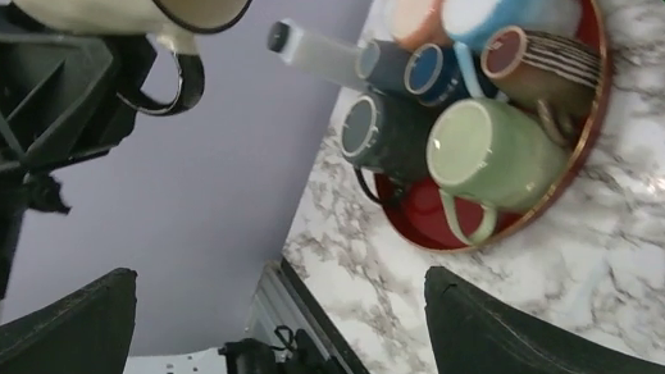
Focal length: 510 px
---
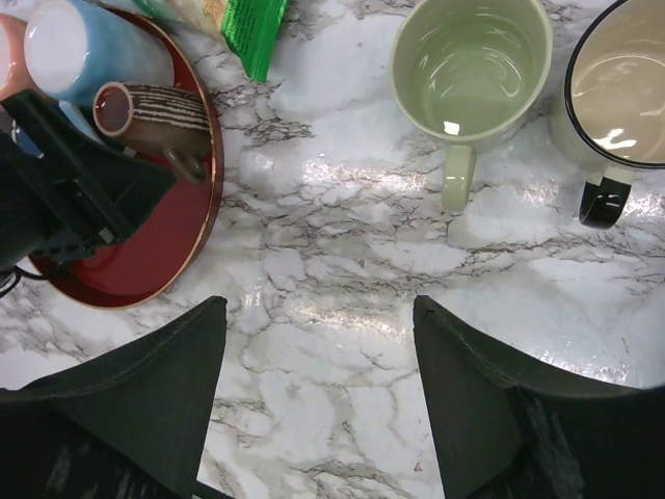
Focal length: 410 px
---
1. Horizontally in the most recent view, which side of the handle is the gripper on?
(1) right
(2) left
2
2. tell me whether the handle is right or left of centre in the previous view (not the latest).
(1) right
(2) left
1
